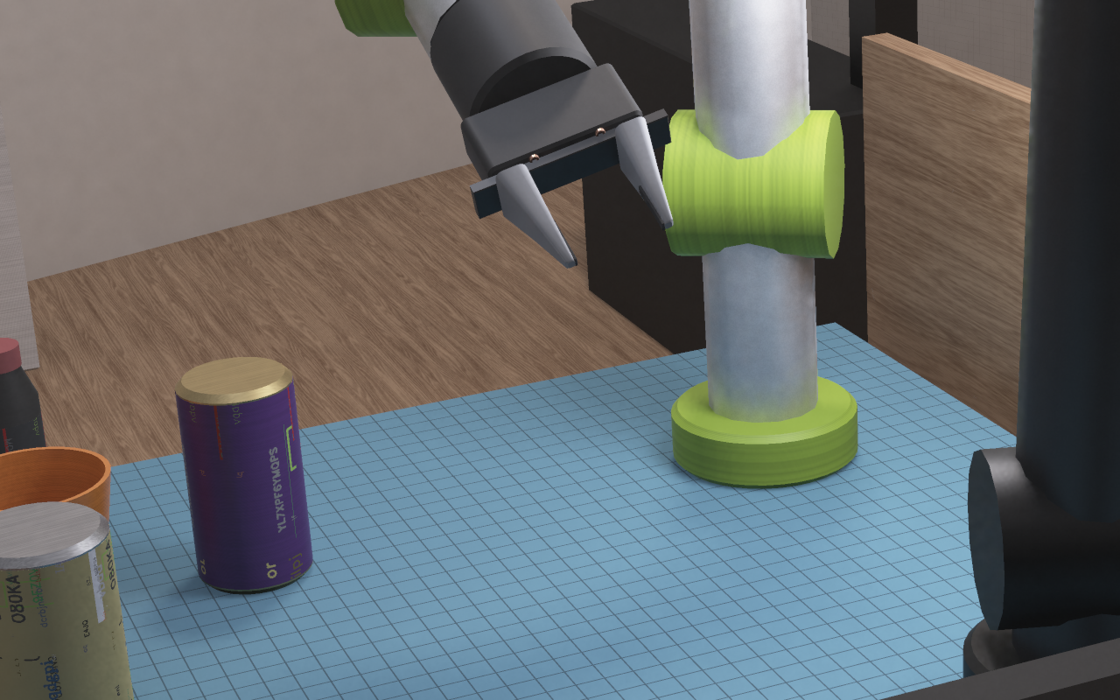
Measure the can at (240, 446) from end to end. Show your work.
Physical size ≈ 13.3 cm
Opposite edges: (231, 357), (257, 592)
Size in the image = sqrt((257 - 231)^2 + (592 - 357)^2) = 236 px
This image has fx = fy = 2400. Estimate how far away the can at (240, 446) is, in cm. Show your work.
Distance from the camera = focal length * physical size / size in the image = 2400 * 13.3 / 236 = 135.3 cm
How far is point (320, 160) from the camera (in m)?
4.355
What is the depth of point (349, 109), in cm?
436.6
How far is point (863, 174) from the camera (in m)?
2.995
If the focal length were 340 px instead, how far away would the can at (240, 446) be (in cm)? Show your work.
Distance from the camera = focal length * physical size / size in the image = 340 * 13.3 / 236 = 19.2 cm
